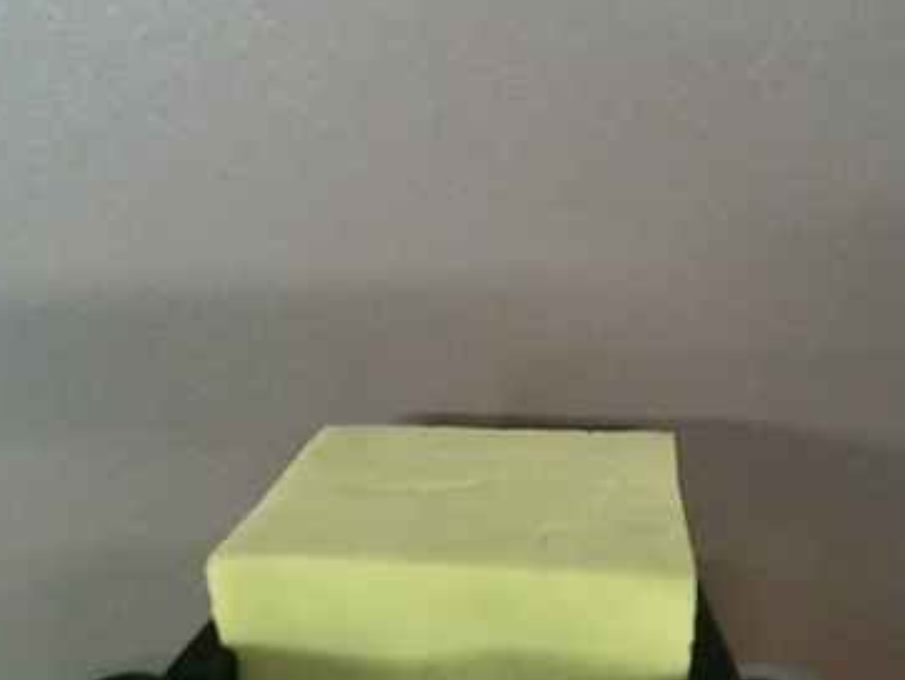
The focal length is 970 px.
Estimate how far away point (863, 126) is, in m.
0.176
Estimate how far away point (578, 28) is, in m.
0.177
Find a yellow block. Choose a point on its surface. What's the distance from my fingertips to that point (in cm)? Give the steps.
Where the fingertips would meet: pixel (474, 636), depth ~ 16.4 cm
Yellow block: pixel (458, 608), depth ~ 11.6 cm
Forward = object depth - fingertip depth = 11.6 - 16.4 = -4.8 cm
Right of the fingertips ~ 0.1 cm
Down from the fingertips ~ -2.2 cm
Straight-line distance = sqrt(forward**2 + right**2 + down**2) = sqrt((-4.8)**2 + 0.1**2 + (-2.2)**2) = 5.3 cm
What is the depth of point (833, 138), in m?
0.176
